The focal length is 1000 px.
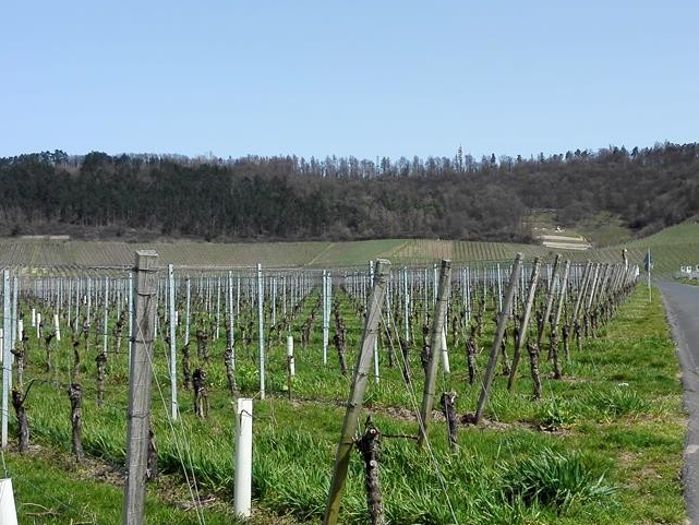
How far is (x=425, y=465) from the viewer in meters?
7.22

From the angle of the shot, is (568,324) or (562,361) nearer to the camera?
(562,361)

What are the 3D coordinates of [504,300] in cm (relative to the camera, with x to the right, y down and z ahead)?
(176, 44, 1128)

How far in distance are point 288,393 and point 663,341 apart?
8517 mm

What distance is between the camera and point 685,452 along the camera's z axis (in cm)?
814

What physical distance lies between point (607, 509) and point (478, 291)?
27.3 m

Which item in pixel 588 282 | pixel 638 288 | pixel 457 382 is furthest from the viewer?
pixel 638 288

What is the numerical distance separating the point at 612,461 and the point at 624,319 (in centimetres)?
2037

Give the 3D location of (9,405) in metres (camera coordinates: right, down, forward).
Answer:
(-3.99, 1.69, 12.00)

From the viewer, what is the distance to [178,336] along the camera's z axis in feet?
80.7

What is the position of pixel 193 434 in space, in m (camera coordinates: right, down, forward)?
(-1.41, 1.58, 9.16)

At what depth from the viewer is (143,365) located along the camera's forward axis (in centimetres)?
378

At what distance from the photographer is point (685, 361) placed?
15.3 meters

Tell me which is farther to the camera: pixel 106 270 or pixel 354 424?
pixel 106 270

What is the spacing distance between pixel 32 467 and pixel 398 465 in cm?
324

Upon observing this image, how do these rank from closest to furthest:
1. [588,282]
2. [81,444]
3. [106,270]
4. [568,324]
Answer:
[81,444]
[106,270]
[568,324]
[588,282]

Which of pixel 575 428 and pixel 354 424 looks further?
pixel 575 428

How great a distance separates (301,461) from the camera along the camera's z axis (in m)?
7.56

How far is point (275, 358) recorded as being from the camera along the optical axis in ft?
61.4

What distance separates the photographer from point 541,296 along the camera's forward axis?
2728 cm

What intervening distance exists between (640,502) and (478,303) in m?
21.0

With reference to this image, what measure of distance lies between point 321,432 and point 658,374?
5679mm

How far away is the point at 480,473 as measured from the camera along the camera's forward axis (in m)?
6.92
